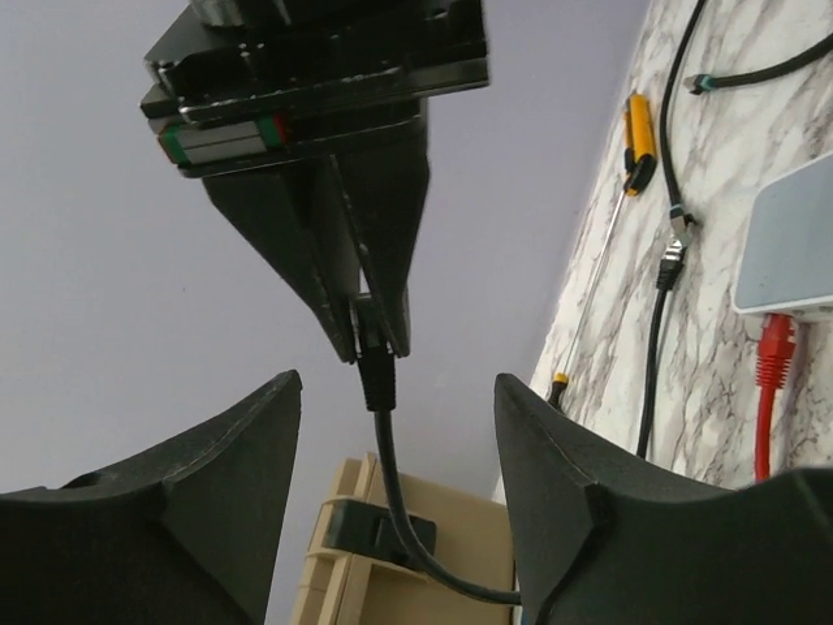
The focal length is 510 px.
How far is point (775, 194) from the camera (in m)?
0.245
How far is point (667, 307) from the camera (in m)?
0.371
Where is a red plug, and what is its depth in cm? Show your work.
Location: (776, 345)
Edge pixels: (754, 455), (783, 316)
Span in pixels = √((783 − 754)² + (455 − 316)²) = 142 px
Physical span ≈ 6.5 cm
Depth = focal length × physical span ÷ span in pixels = 510 × 6.5 ÷ 142 = 23.3 cm
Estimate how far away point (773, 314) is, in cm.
23.5
